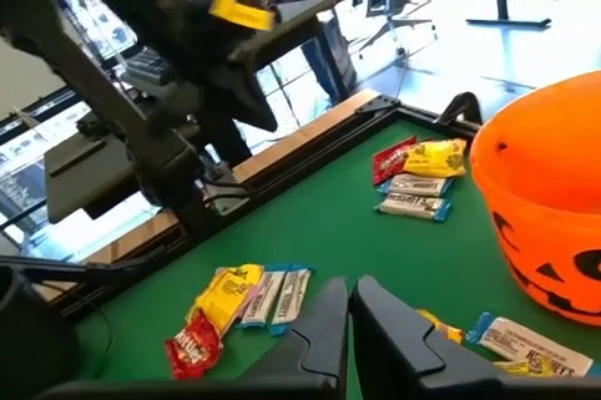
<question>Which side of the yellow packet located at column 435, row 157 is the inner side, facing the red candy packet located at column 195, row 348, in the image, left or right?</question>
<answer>left</answer>
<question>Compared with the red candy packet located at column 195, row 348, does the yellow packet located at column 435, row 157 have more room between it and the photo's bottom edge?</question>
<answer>yes</answer>
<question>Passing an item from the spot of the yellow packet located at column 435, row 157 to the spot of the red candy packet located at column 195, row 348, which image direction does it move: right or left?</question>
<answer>left</answer>
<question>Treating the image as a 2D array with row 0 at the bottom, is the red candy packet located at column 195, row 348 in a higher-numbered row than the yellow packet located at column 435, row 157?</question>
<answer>no</answer>
